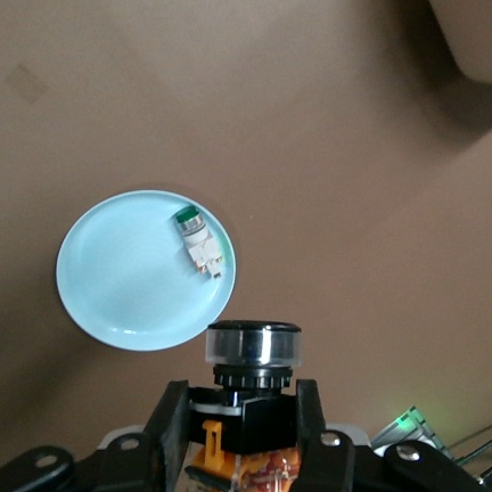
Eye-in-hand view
the light blue plate seen at column 131, row 285 real width = 0.18 m
